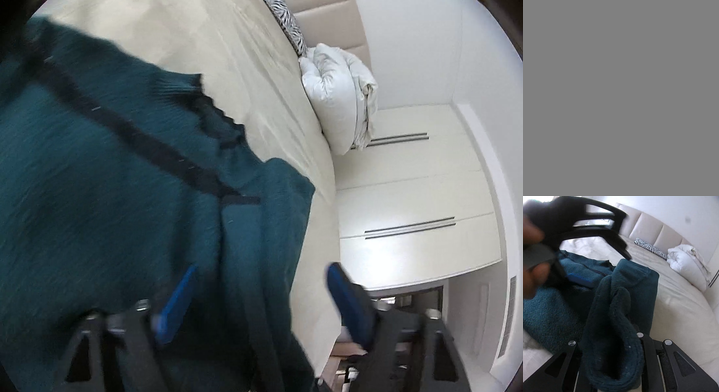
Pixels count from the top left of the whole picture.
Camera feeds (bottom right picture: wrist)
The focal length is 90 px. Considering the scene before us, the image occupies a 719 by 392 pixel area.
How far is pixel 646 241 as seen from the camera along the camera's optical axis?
1511mm

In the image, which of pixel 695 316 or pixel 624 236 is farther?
pixel 624 236

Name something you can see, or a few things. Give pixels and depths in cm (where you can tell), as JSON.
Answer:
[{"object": "zebra-striped pillow", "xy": [650, 248], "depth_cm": 129.3}, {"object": "jacket", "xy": [554, 316]}, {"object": "padded headboard", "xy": [652, 229], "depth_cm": 136.9}, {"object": "bundled white duvet", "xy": [687, 259], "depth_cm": 87.3}]

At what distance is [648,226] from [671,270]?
1.103 m

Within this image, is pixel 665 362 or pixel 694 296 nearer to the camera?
pixel 665 362

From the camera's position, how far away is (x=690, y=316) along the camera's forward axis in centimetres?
34.5

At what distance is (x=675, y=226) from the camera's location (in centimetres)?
125.4

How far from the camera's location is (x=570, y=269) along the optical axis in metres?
0.195

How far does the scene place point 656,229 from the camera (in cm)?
135.0

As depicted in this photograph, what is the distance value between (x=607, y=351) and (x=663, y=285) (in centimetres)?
44.0

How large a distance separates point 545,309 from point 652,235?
73.49 inches

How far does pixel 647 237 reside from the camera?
147.1 cm

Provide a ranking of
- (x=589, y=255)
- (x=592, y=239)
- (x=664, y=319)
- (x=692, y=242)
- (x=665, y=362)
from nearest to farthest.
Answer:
(x=665, y=362), (x=664, y=319), (x=589, y=255), (x=592, y=239), (x=692, y=242)

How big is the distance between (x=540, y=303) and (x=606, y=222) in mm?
2125

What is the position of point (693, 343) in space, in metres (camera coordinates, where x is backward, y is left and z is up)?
(-0.222, -0.259, -0.172)

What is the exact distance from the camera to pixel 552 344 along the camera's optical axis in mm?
80

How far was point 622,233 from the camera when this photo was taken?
1.515 meters

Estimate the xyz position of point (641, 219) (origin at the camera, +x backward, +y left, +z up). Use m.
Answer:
(-1.309, -0.374, 1.364)
